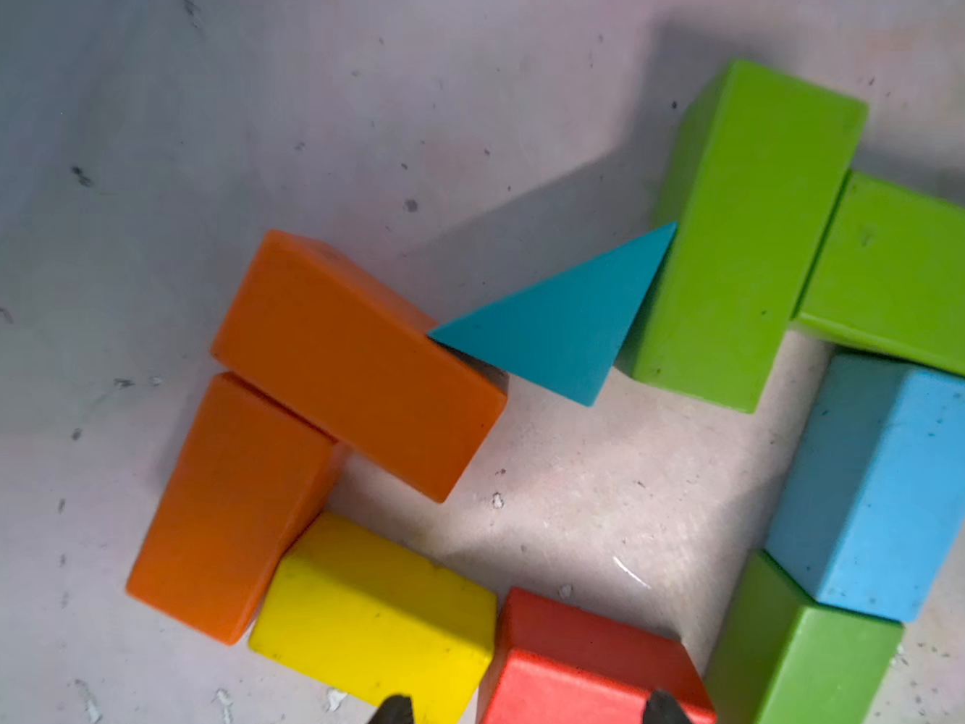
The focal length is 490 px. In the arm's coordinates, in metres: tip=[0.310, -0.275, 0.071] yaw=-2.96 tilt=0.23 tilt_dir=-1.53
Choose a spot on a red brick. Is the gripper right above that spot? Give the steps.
Red brick: pixel (583, 680)
Going straight down, the gripper lands at: (524, 547)
Error right in the image ≈ 0.015 m
Error up in the image ≈ -0.023 m
Image right, in the arm's axes = (cos(yaw), sin(yaw)) = (cos(-2.96), sin(-2.96)) = (-0.984, -0.181)
Image up, in the arm's axes = (-sin(yaw), cos(yaw)) = (0.181, -0.984)
Move = error right · image right + error up · image up = 0.015 · (-0.984, -0.181) + (-0.023) · (0.181, -0.984) = (-0.019, 0.020) m
Goal = tip + move = (0.310, -0.275) + (-0.019, 0.020) = (0.291, -0.255) m
Length of the move = √((-0.019)² + 0.020²) = 0.028 m
Lined up (within 0.02 m)? 0.028 ≥ 0.02, so no
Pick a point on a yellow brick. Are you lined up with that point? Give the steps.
Yellow brick: pixel (373, 619)
Going straight down, the gripper lands at: (524, 547)
Error right in the image ≈ -0.038 m
Error up in the image ≈ -0.003 m
Image right, in the arm's axes = (cos(yaw), sin(yaw)) = (cos(-2.96), sin(-2.96)) = (-0.984, -0.181)
Image up, in the arm's axes = (-sin(yaw), cos(yaw)) = (0.181, -0.984)
Move = error right · image right + error up · image up = -0.038 · (-0.984, -0.181) + (-0.003) · (0.181, -0.984) = (0.037, 0.010) m
Goal = tip + move = (0.310, -0.275) + (0.037, 0.010) = (0.347, -0.265) m
Length of the move = √(0.037² + 0.010²) = 0.038 m
Lined up (within 0.02 m)? 0.038 ≥ 0.02, so no
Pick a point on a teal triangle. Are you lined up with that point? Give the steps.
Teal triangle: pixel (561, 326)
Going straight down, the gripper lands at: (524, 547)
Error right in the image ≈ 0.008 m
Error up in the image ≈ 0.065 m
Image right, in the arm's axes = (cos(yaw), sin(yaw)) = (cos(-2.96), sin(-2.96)) = (-0.984, -0.181)
Image up, in the arm's axes = (-sin(yaw), cos(yaw)) = (0.181, -0.984)
Move = error right · image right + error up · image up = 0.008 · (-0.984, -0.181) + 0.065 · (0.181, -0.984) = (0.004, -0.065) m
Goal = tip + move = (0.310, -0.275) + (0.004, -0.065) = (0.314, -0.340) m
Length of the move = √(0.004² + (-0.065)²) = 0.065 m
Lined up (within 0.02 m)? 0.065 ≥ 0.02, so no
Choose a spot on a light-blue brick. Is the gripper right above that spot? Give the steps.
Light-blue brick: pixel (890, 485)
Going straight down, the gripper lands at: (524, 547)
Error right in the image ≈ 0.087 m
Error up in the image ≈ 0.030 m
Image right, in the arm's axes = (cos(yaw), sin(yaw)) = (cos(-2.96), sin(-2.96)) = (-0.984, -0.181)
Image up, in the arm's axes = (-sin(yaw), cos(yaw)) = (0.181, -0.984)
Move = error right · image right + error up · image up = 0.087 · (-0.984, -0.181) + 0.030 · (0.181, -0.984) = (-0.080, -0.045) m
Goal = tip + move = (0.310, -0.275) + (-0.080, -0.045) = (0.230, -0.320) m
Length of the move = √((-0.080)² + (-0.045)²) = 0.092 m
Lined up (within 0.02 m)? 0.092 ≥ 0.02, so no
